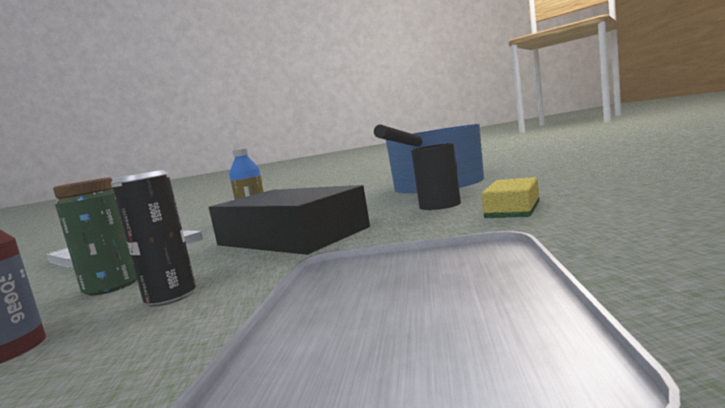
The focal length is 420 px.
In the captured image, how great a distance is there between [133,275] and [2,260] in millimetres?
170

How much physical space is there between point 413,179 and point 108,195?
1.735 ft

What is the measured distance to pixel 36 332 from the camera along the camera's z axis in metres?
0.373

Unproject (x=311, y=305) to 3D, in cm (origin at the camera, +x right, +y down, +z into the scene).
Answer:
(-4.4, 8.6, 35.3)

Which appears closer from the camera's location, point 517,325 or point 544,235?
point 517,325

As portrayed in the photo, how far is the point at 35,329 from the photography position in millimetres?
373

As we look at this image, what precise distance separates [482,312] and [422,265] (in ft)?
0.386

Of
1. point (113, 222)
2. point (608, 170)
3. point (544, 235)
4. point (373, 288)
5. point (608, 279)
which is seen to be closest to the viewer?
point (608, 279)

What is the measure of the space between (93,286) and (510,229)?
1.620ft

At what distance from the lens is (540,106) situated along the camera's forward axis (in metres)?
2.391

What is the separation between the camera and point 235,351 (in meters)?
0.293

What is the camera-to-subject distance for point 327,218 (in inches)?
21.52

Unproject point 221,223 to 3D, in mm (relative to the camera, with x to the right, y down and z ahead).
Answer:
(-216, 29, 636)

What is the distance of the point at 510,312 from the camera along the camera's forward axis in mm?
285

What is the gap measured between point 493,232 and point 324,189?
274mm

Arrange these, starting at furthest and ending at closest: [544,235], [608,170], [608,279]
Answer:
[608,170] > [544,235] > [608,279]

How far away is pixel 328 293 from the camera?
373 millimetres

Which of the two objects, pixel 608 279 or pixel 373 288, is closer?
pixel 608 279

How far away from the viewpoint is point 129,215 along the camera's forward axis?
403mm

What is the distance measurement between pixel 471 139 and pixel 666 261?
0.520 metres

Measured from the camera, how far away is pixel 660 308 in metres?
0.263

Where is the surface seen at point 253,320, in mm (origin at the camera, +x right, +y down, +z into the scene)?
(-85, 92, 326)

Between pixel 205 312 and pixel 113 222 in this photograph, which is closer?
pixel 205 312
